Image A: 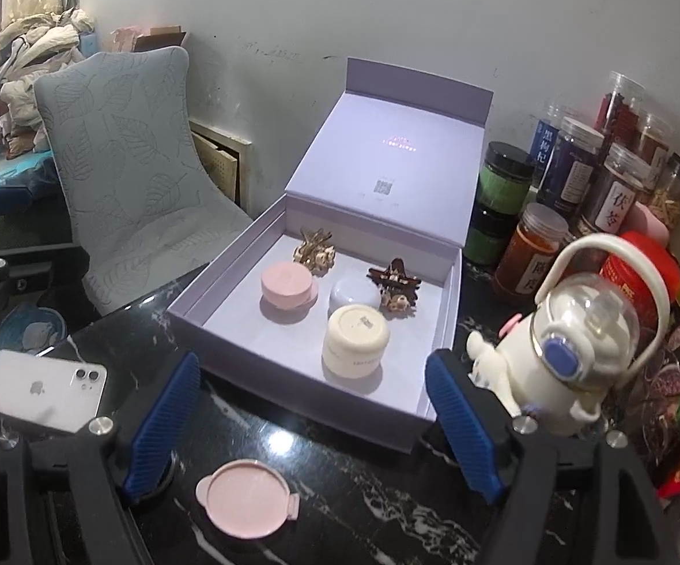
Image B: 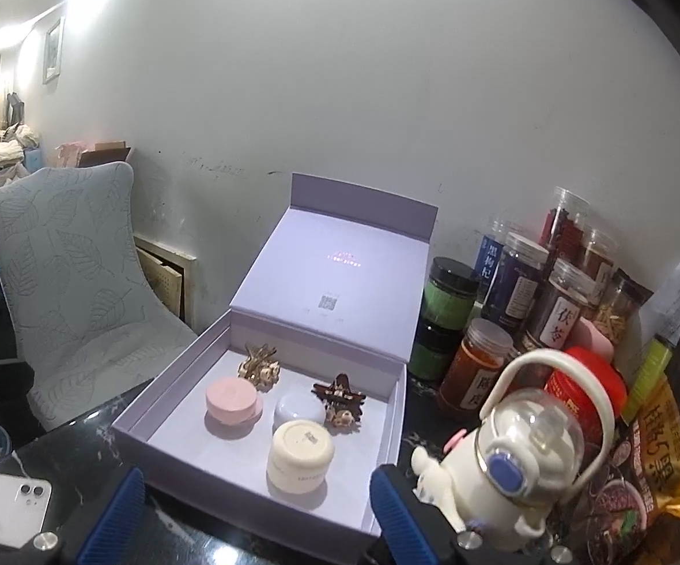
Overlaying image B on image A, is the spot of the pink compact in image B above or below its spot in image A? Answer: below
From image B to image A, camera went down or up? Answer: down
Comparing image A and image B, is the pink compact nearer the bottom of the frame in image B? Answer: yes
